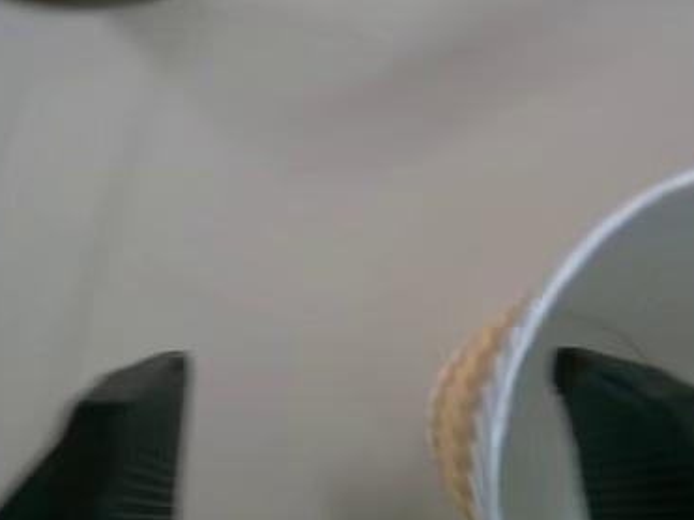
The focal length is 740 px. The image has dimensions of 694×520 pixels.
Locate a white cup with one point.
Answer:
(477,410)

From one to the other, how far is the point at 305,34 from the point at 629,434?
0.427 ft

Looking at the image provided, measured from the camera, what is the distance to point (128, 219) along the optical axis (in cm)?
16.9

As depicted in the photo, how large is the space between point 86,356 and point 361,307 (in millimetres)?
64

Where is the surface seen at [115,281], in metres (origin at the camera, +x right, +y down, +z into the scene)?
(-0.053, 0.005, 0.166)

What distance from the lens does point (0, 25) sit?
17.3cm

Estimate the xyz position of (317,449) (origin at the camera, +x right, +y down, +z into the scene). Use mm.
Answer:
(-7, 41, 159)

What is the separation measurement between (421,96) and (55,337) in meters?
0.10

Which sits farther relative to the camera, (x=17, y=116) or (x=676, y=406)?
(x=17, y=116)

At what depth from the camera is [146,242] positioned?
168 mm

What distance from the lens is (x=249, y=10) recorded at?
181mm

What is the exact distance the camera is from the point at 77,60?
17.4 centimetres

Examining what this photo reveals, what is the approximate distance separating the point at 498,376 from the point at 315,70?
11.2 centimetres

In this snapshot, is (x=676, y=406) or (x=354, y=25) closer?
(x=676, y=406)

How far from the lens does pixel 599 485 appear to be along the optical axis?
3.54 inches

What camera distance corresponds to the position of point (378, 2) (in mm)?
185

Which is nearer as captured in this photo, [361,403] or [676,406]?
[676,406]

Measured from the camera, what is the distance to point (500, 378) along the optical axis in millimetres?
87
